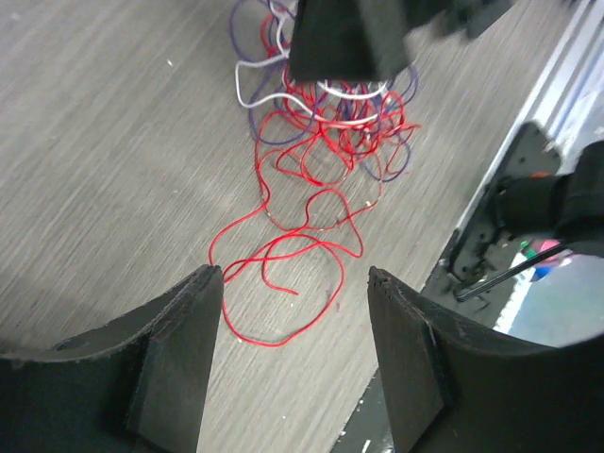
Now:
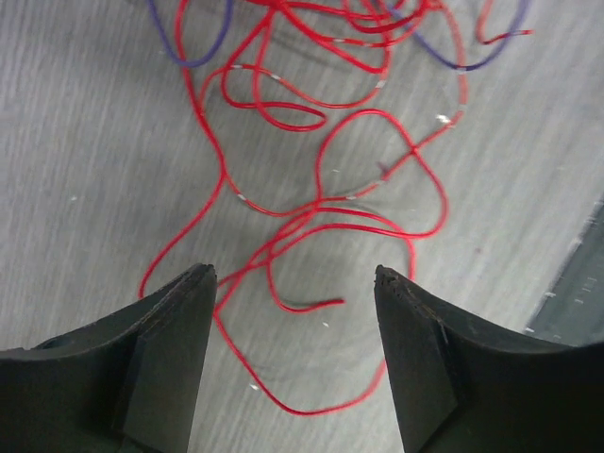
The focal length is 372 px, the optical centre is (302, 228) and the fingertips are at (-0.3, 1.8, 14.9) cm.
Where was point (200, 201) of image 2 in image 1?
[244, 211]
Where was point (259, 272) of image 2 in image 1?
[262, 262]
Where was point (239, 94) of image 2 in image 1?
[278, 164]
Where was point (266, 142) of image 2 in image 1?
[285, 190]
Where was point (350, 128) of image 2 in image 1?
[325, 196]
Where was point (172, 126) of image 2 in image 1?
[241, 169]
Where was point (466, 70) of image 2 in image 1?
[382, 182]
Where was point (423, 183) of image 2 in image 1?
[353, 234]
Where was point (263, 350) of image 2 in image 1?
[252, 313]
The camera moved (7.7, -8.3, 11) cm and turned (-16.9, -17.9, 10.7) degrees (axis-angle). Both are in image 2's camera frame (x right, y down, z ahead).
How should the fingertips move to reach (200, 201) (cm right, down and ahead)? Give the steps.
Match in image 1: (244, 211)
Lens distortion: small
With the camera's turn undone = (244, 211) rotated by (16.9, 17.9, -10.7) degrees = (348, 97)
Disparity in x = 348 − 200 = 148 px
Pixels from centre = 348 − 302 = 46 px
Depth = (focal length × move right − pixels from centre × move ahead) / disparity = (372 × 7.7 − 46 × 11) / 148 = (2864.4 − 506) / 148 = 2358.4 / 148 = 15.9 cm
Right of the camera = (x − centre x) × depth / focal length = (200 − 302) × 15.9 / 372 = -4.4 cm
Down from the camera = (y − centre y) × depth / focal length = (201 − 228) × 15.9 / 372 = -1.2 cm
Offset = (right, down, depth) − fingertips = (-4.4, -1.2, 15.9) − (-0.3, 1.8, 14.9) = (-4.1, -3.0, 1.0) cm
Is that point where the fingertips would close? no
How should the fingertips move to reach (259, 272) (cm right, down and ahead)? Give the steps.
Match in image 1: (262, 262)
Lens distortion: small
With the camera's turn undone = (262, 262) rotated by (16.9, 17.9, -10.7) degrees = (377, 146)
Disparity in y = 146 − 272 = -126 px
Pixels from centre = 146 − 228 = -82 px
Depth = (focal length × move down − pixels from centre × move ahead) / disparity = (372 × (-8.3) − (-82) × 11) / (-126) = (-3087.6 − (-902)) / (-126) = -2185.6 / (-126) = 17.3 cm
Right of the camera = (x − centre x) × depth / focal length = (259 − 302) × 17.3 / 372 = -2.0 cm
Down from the camera = (y − centre y) × depth / focal length = (272 − 228) × 17.3 / 372 = 2.0 cm
Offset = (right, down, depth) − fingertips = (-2.0, 2.0, 17.3) − (-0.3, 1.8, 14.9) = (-1.7, 0.2, 2.4) cm
Is that point where the fingertips would close? no
